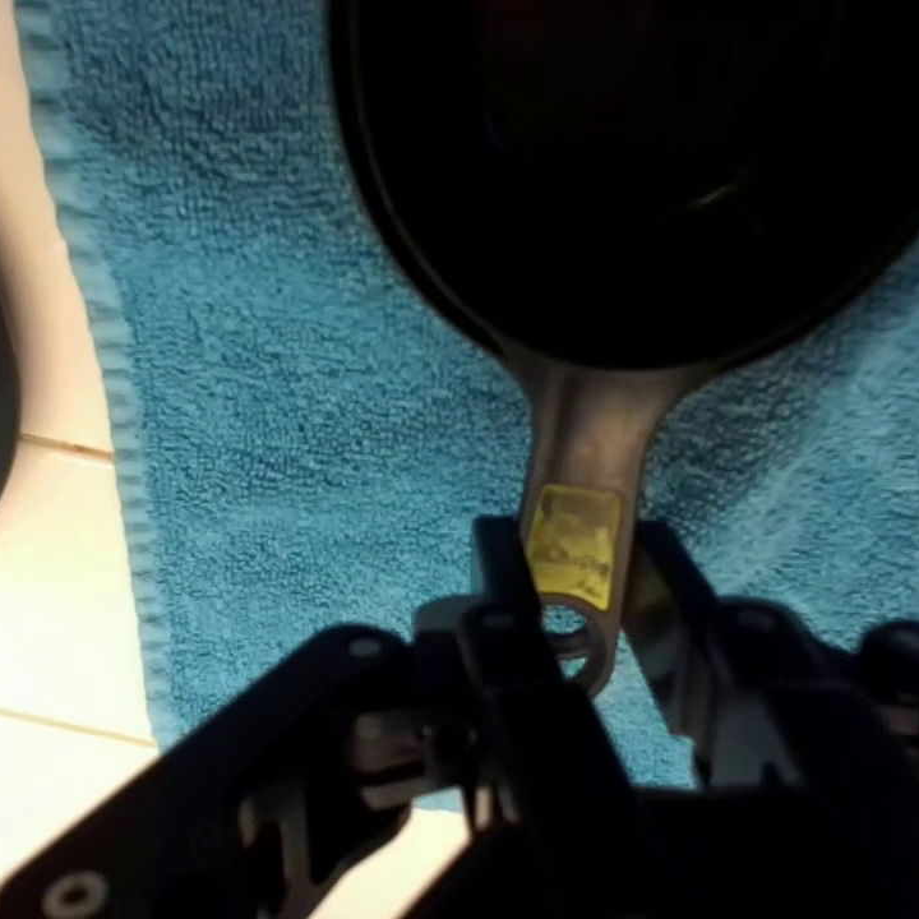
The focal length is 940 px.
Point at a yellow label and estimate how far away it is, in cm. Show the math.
Location: (568, 546)
Edge pixels: (565, 595), (580, 489)
Apparent size = sqrt((580 - 565)^2 + (595 - 489)^2) = 107 px
Actual size ≈ 1.9 cm
Distance from the camera = focal length * actual size / apparent size = 940 * 1.9 / 107 = 16.7 cm
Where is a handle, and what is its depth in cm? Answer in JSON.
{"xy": [596, 406], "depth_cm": 15.4}
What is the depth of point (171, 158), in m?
0.178
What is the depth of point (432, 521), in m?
0.223
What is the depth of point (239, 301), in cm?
19.8
